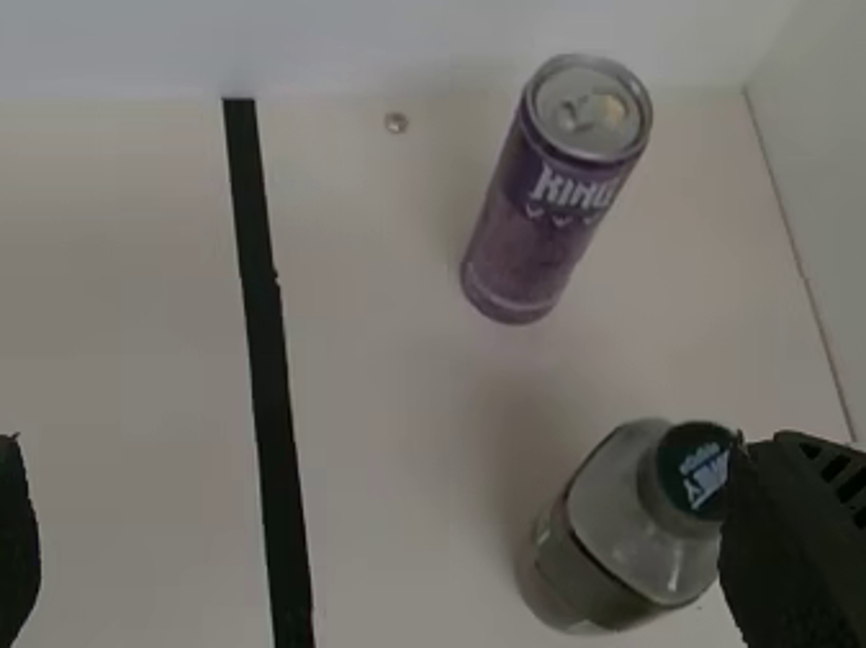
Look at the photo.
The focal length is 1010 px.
Given the black cap at 692,453 and the purple can at 579,137, the farther one from the lens is the purple can.
The physical width of the purple can at 579,137 comes out to 5.2 centimetres.
The black tape strip at 263,312 lies at roughly 52.5 centimetres from the camera.
